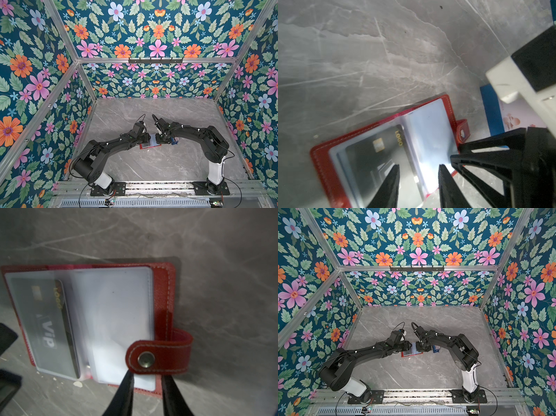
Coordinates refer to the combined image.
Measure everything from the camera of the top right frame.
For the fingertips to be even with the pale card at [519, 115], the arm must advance 9.9 cm.
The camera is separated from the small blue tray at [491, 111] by 20.1 cm.
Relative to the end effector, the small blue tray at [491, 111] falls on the right.
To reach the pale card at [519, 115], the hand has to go right.
